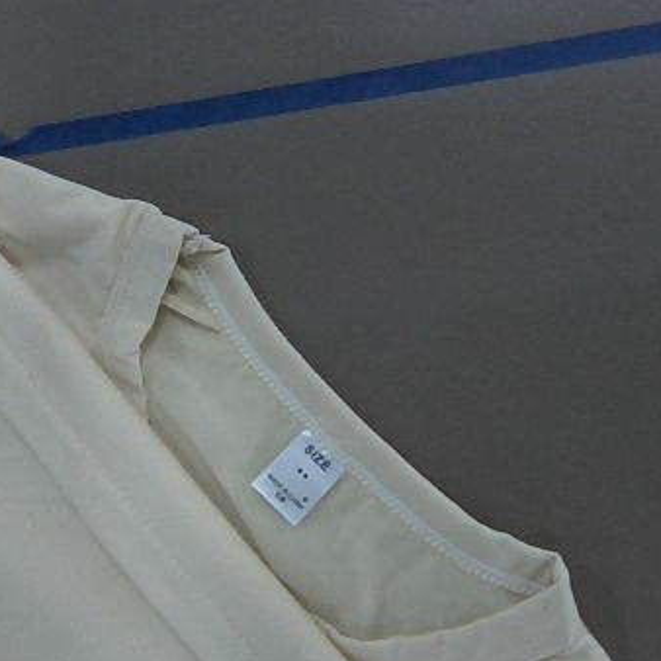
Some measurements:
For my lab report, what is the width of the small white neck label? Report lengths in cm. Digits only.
2.6

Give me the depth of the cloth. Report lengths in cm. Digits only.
31.4

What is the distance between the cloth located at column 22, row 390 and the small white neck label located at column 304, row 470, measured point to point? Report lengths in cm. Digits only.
10.3

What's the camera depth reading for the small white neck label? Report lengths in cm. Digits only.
30.3

